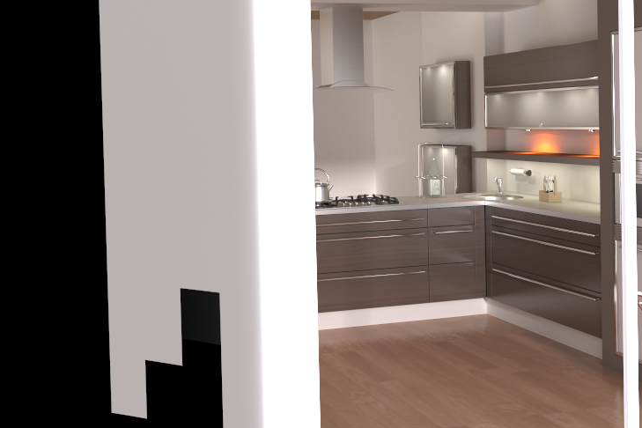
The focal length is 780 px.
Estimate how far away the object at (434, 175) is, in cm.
636.6
